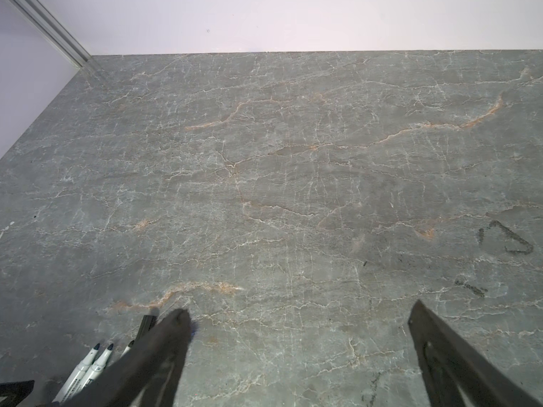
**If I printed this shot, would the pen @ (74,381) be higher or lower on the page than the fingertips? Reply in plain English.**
The pen @ (74,381) is lower in the shot.

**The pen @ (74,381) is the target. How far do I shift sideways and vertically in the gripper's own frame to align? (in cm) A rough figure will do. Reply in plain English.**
In the tool frame, pointing the fingers straight at the pen @ (74,381) calls for a shift of 25 cm to the left and 21 cm down.

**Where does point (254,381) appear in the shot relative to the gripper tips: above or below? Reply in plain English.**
In the shot, point (254,381) is below the gripper tips.

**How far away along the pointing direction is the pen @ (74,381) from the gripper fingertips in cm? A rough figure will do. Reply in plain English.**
Ignoring sideways offset, the pen @ (74,381) is ahead of the fingertips along the approach axis by 9 cm.

